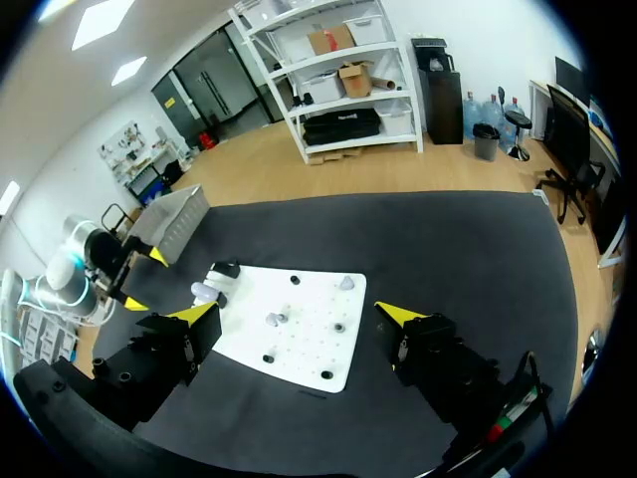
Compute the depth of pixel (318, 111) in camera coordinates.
197.4 cm
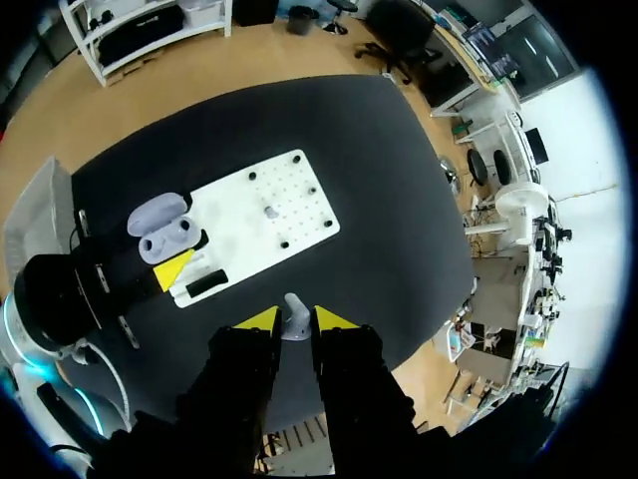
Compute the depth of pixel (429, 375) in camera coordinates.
116.0 cm
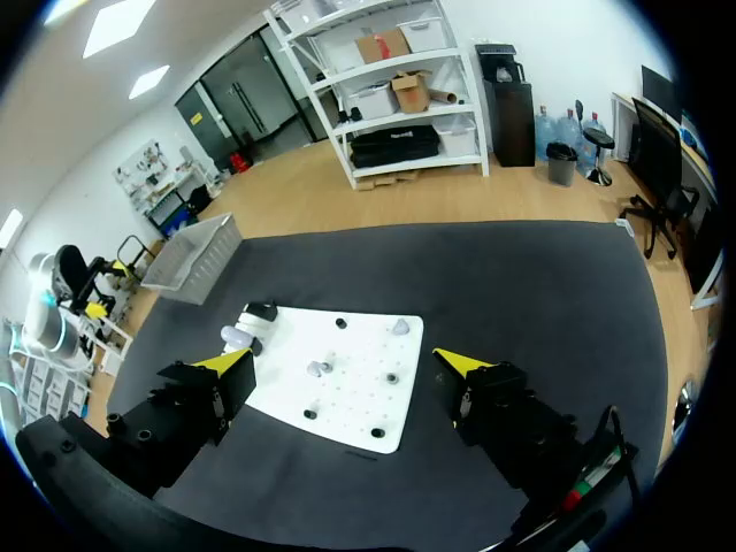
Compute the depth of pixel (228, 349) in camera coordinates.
35.0 cm
